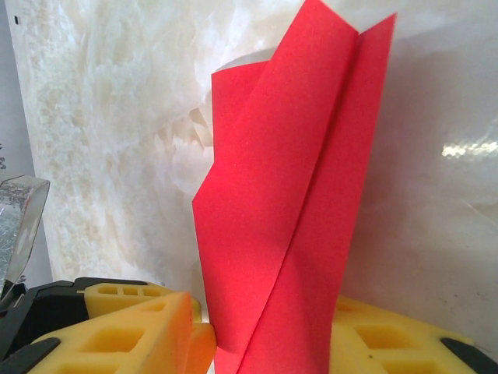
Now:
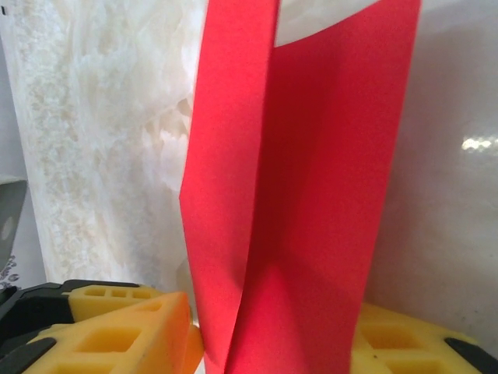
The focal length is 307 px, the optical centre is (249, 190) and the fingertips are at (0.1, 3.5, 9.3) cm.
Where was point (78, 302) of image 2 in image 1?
[93, 300]
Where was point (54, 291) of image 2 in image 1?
[68, 289]
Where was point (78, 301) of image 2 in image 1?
[92, 298]
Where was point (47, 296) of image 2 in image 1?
[62, 294]
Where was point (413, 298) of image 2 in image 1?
[402, 285]
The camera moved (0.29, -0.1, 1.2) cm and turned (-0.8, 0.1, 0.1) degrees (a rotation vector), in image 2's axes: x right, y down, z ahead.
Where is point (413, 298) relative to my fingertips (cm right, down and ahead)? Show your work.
Match in image 1: (402, 285)
Lens distortion: small
With the camera's turn undone = (402, 285) rotated by (0.8, -0.1, -0.1) degrees = (401, 280)
Disparity in y = 280 − 298 = -18 px
Pixels from centre = 280 − 190 = 90 px
Depth = (focal length × move down − pixels from centre × move ahead) / disparity = (307 × (-0.1) − 90 × 1.2) / (-18) = (-30.7 − 108) / (-18) = -138.7 / (-18) = 7.7 cm
Right of the camera = (x − centre x) × depth / focal length = (413 − 249) × 7.7 / 307 = 4.1 cm
Down from the camera = (y − centre y) × depth / focal length = (298 − 190) × 7.7 / 307 = 2.7 cm
From the fingertips = (right, down, depth) − fingertips = (4.1, 2.7, 7.7) − (0.1, 3.5, 9.3) = (4.0, -0.8, -1.6) cm
Between the fingers? maybe
